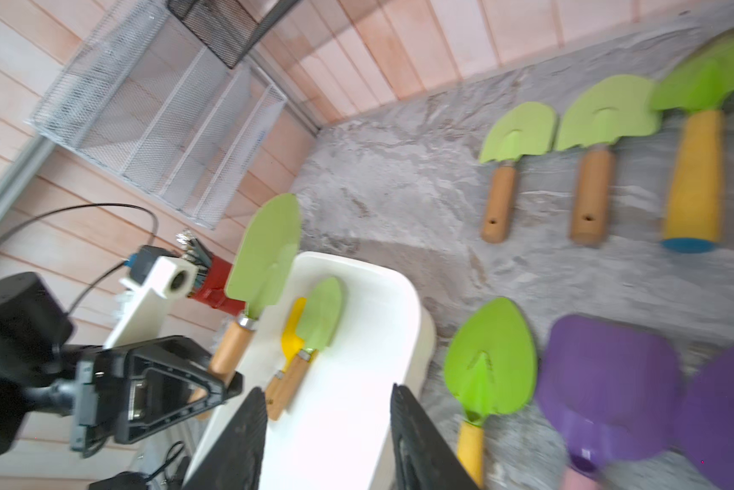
<question>Counting everything to the gripper's right as seen by the camera, is the purple shovel at (609, 380) one of the things counted?</question>
<answer>yes</answer>
<question>Suppose someone rolled the green blade at (269, 245) directly at the purple shovel at (609, 380). Would it head toward the right or left of the photo?</question>
<answer>right</answer>
<question>If you reflected this image in a mirror held along its side edge, would the reflection show the yellow handle at (471, 434) to the left or right of the green blade at (269, 245)?</question>
<answer>left</answer>
<question>To close the horizontal gap between the yellow handle at (471, 434) and the gripper by moving only the yellow handle at (471, 434), should it be shifted right or left?</question>
<answer>left</answer>
